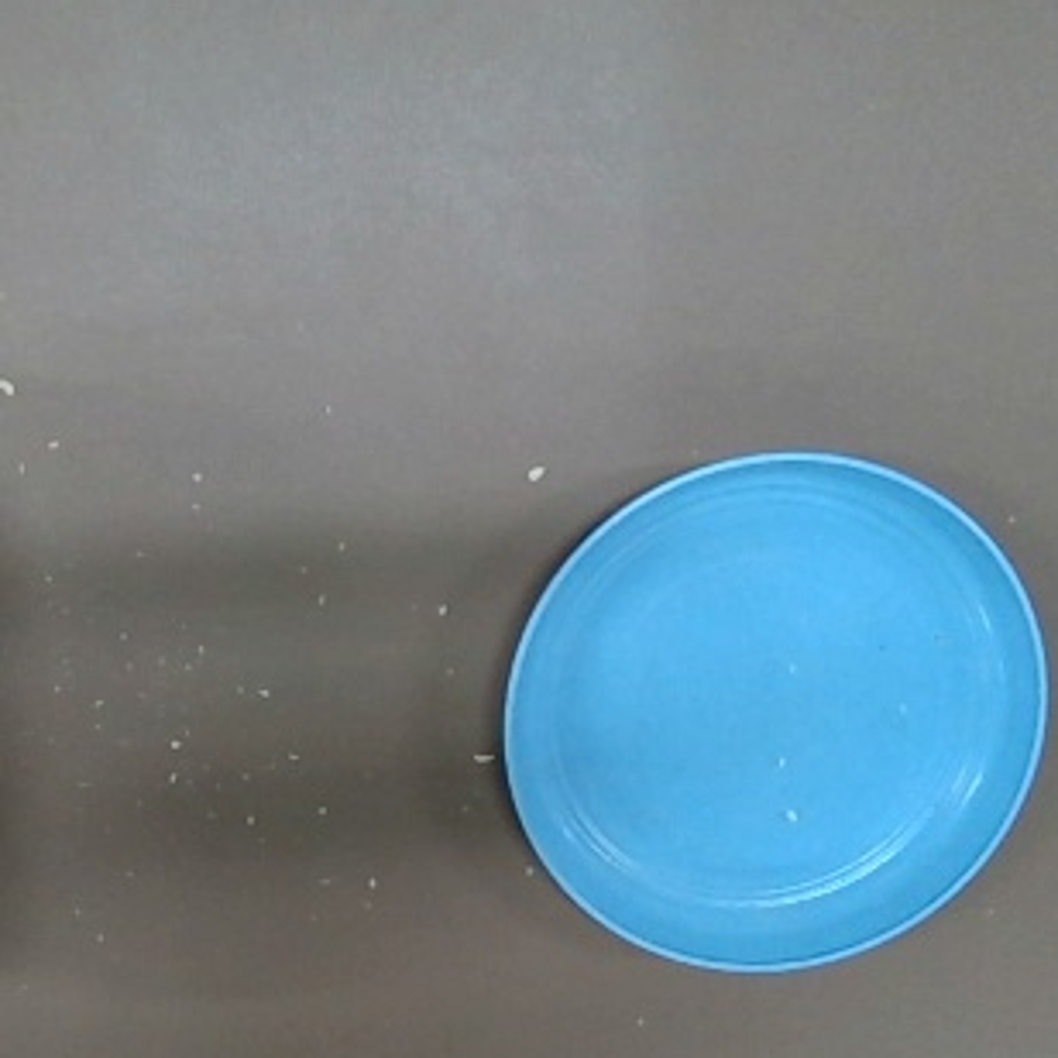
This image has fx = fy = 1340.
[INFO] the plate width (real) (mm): 199
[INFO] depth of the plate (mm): 504
